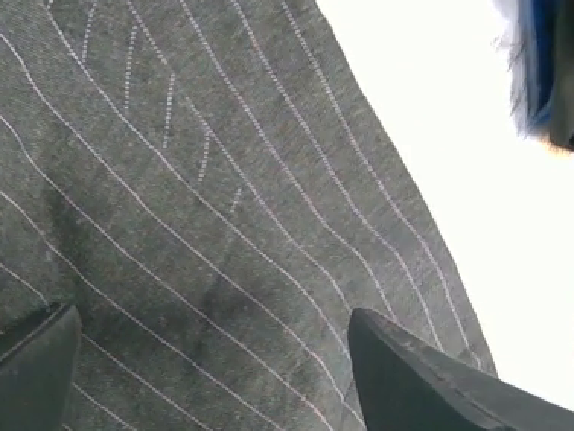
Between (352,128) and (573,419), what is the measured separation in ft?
0.455

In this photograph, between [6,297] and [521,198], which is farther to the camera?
[521,198]

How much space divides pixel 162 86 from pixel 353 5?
0.268 feet

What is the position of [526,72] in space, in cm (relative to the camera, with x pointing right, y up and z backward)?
(11.0, 6.6, -29.4)

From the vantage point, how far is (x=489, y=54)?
0.270 m

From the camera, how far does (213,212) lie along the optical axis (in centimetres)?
17.2

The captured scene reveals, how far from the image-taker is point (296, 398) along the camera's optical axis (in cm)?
20.0

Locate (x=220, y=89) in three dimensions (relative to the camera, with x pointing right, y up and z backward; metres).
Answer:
(-0.019, 0.036, -0.171)

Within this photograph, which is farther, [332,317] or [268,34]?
[332,317]

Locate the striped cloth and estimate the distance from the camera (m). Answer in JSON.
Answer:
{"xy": [122, 153], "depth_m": 0.149}

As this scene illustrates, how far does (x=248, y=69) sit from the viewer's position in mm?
177

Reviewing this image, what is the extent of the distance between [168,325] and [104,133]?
57 mm

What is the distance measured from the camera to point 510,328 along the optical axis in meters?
0.322

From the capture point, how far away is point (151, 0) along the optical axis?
15.4cm

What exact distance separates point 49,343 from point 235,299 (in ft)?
0.224

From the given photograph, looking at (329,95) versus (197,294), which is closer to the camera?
(197,294)

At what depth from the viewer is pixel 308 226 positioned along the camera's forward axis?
0.202 m

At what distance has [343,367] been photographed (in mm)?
219
